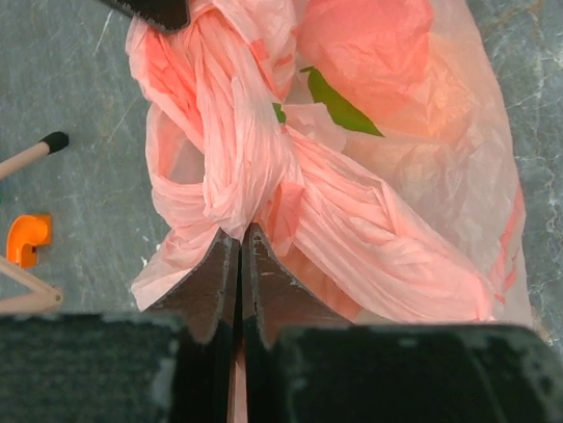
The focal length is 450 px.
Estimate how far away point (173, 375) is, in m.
0.033
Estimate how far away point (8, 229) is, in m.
0.554
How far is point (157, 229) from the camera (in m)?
0.399
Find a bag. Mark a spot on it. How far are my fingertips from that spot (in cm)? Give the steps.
Where the fingertips would meet: at (242, 230), depth ≈ 14.9 cm
Bag: at (410, 184), depth ≈ 19.3 cm
Ahead = object depth - fingertip depth = 19.3 - 14.9 = 4.4 cm
Right of the fingertips ≈ 7.2 cm
Down from the fingertips ≈ -1.4 cm
Distance = √(ahead² + right² + down²) = √(4.4² + 7.2² + (-1.4)²) = 8.6 cm
